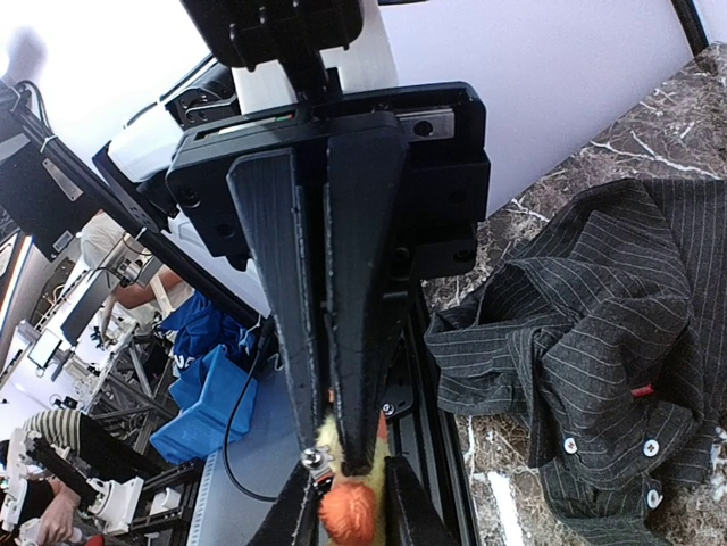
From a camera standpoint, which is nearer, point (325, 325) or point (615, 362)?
point (325, 325)

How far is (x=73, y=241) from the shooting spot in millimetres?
672

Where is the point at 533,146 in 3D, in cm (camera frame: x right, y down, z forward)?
(27.8, -19.6, 53.6)

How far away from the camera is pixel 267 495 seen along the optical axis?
1.639 feet

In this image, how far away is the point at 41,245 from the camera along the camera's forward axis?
608 mm

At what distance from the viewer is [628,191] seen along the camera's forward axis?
1.070 feet

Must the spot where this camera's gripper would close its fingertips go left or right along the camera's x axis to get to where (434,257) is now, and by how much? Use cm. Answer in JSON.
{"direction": "right", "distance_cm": 2.8}

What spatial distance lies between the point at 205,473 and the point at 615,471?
0.703 metres

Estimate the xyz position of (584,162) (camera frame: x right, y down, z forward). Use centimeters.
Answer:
(34.0, -16.4, 48.8)

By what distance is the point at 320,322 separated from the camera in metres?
0.084

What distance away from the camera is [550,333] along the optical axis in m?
0.262

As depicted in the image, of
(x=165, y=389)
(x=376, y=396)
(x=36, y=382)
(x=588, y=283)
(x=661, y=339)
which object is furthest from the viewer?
(x=165, y=389)

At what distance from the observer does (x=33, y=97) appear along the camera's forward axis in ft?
1.590

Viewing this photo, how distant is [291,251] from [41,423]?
3.057m

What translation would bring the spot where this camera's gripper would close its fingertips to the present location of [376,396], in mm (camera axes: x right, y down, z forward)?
(5, -26, -13)

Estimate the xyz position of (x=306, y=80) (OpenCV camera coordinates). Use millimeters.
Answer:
(-13, -53, 97)

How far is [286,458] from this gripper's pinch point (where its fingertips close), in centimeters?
49.6

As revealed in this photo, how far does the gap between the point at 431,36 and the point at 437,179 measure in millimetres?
470

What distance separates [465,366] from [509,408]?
64 millimetres

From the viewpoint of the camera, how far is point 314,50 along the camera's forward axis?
7.7 centimetres

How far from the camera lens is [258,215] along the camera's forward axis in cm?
9.2

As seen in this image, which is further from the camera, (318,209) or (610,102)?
(610,102)

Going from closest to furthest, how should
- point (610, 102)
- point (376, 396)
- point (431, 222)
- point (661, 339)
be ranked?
point (376, 396), point (431, 222), point (661, 339), point (610, 102)

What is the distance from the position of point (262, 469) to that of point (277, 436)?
0.061 meters

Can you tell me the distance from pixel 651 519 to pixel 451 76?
55.5cm

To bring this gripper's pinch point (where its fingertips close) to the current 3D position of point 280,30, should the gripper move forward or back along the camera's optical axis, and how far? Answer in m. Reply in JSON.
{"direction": "back", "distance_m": 0.024}

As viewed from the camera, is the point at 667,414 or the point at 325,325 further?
the point at 667,414
